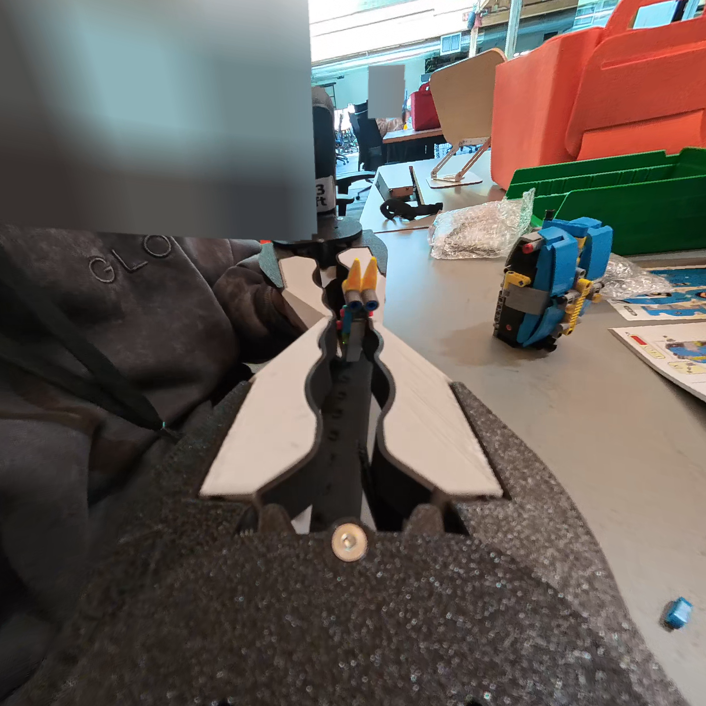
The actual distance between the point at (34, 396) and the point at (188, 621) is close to 22 centimetres.
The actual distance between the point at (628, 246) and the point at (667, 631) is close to 49 centimetres.
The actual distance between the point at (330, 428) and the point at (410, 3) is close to 680 centimetres.
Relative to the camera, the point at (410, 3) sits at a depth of 442 centimetres.
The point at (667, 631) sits 14 centimetres from the camera.
